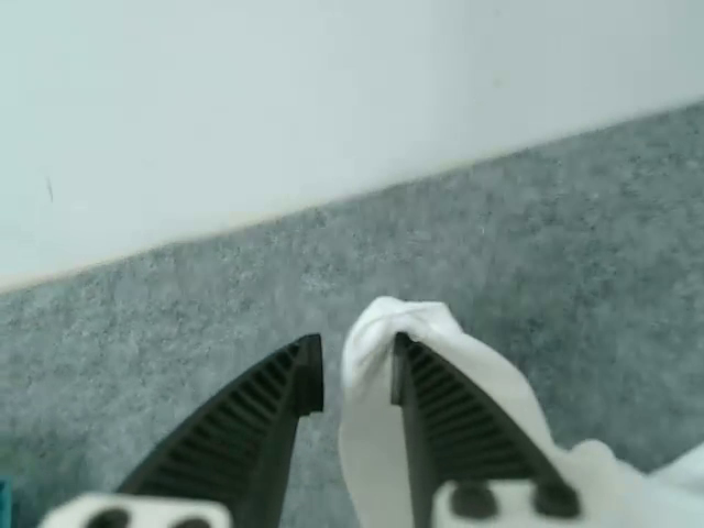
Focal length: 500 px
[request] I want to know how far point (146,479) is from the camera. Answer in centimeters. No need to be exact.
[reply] 8 centimeters
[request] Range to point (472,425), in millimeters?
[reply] 96 millimeters
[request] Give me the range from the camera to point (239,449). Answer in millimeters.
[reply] 92 millimeters
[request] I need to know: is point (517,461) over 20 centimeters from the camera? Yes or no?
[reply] no
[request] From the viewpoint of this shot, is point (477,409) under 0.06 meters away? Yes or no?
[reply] no
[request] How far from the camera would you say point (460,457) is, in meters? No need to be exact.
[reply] 0.09 meters
